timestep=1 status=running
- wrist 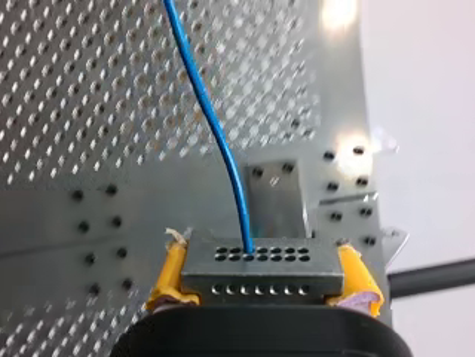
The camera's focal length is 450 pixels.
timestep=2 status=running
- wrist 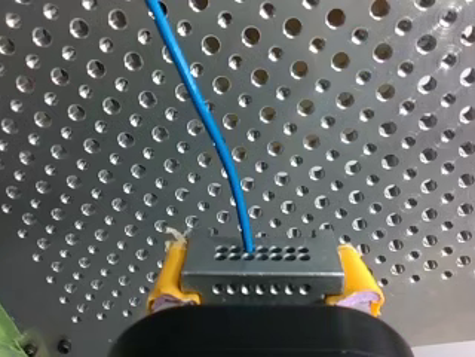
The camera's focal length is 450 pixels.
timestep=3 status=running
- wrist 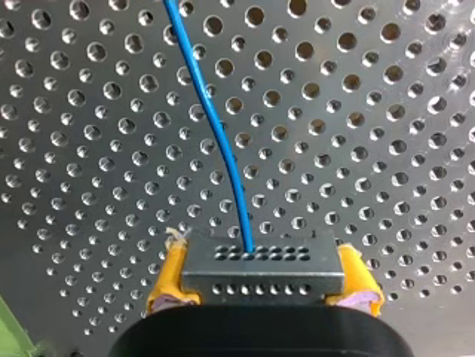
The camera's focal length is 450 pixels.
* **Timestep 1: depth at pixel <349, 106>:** 0.431 m
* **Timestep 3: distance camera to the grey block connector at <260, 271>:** 0.122 m
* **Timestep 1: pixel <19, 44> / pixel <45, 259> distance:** 0.198 m
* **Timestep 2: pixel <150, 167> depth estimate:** 0.257 m
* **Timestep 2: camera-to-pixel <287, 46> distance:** 0.216 m
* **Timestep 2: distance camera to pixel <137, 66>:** 0.230 m
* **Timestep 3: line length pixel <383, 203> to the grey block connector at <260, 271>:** 0.154 m
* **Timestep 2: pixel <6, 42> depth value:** 0.229 m
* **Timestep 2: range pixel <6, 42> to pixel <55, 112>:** 0.040 m
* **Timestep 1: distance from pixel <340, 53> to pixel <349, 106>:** 0.051 m
